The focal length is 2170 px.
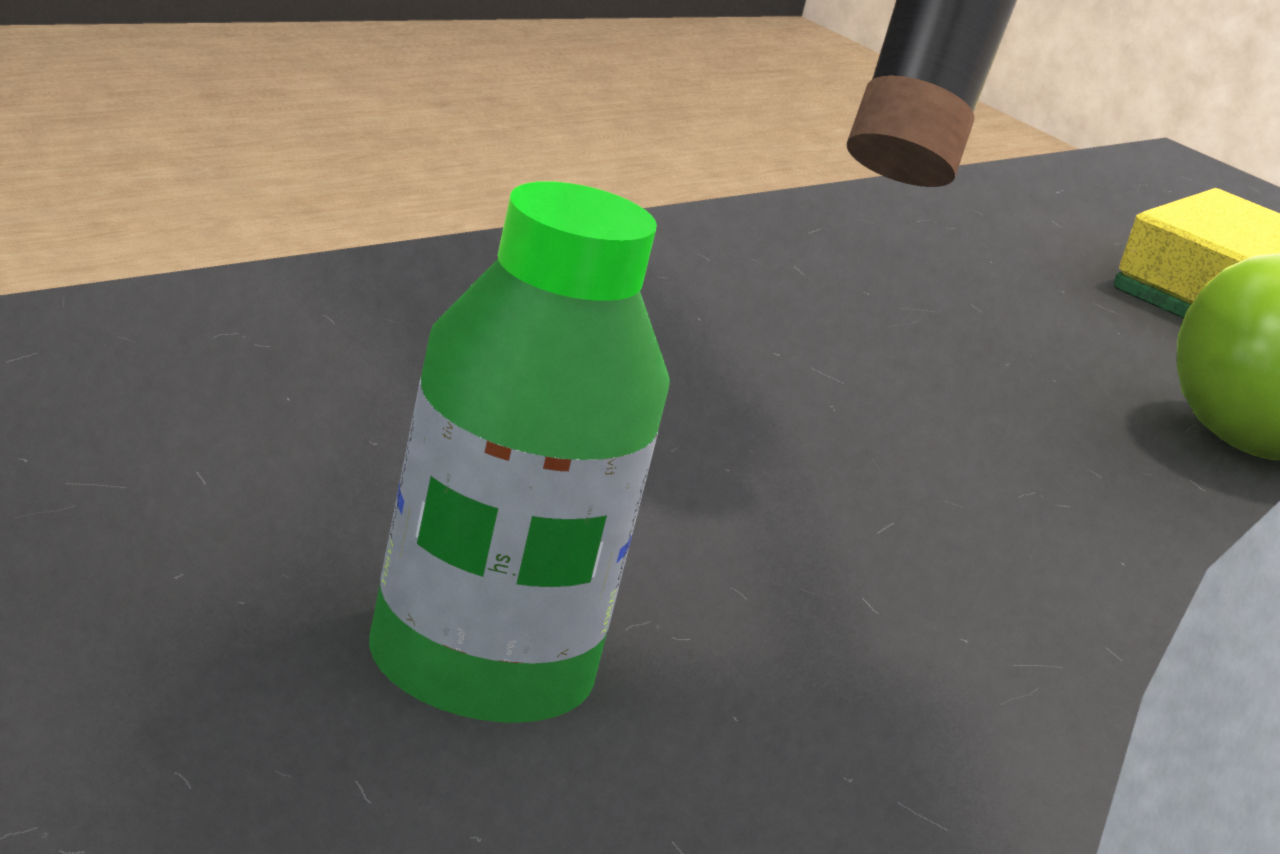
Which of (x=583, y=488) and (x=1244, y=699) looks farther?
(x=583, y=488)

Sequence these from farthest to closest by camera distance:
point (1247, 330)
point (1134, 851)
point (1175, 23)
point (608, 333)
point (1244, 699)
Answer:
point (1175, 23)
point (1247, 330)
point (608, 333)
point (1134, 851)
point (1244, 699)

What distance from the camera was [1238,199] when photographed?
0.84m

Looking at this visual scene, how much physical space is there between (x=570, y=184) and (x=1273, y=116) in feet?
10.59

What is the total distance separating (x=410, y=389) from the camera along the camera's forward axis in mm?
593

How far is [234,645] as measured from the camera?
460 millimetres

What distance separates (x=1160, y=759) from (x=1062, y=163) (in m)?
0.77

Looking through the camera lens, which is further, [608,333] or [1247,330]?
[1247,330]

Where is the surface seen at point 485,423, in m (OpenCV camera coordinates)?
(-0.031, -0.001, 0.429)

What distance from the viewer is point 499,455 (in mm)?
430

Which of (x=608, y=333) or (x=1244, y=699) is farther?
(x=608, y=333)

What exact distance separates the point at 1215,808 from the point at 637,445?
255 mm

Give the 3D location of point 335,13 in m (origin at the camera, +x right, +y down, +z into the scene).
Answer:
(-0.482, -0.655, 3.429)

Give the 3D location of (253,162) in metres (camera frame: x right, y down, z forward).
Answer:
(-0.497, -0.340, 2.783)

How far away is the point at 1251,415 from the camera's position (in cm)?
66.1

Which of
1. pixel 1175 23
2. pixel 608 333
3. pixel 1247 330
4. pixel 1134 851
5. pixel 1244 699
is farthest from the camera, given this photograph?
pixel 1175 23

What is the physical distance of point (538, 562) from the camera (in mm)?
440

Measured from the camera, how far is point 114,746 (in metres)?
0.42

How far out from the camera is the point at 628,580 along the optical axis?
1.719 ft

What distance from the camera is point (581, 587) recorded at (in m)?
0.45

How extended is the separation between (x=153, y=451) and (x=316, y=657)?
9.3 centimetres

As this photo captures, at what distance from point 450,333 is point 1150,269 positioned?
1.404ft

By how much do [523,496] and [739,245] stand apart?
13.36 inches
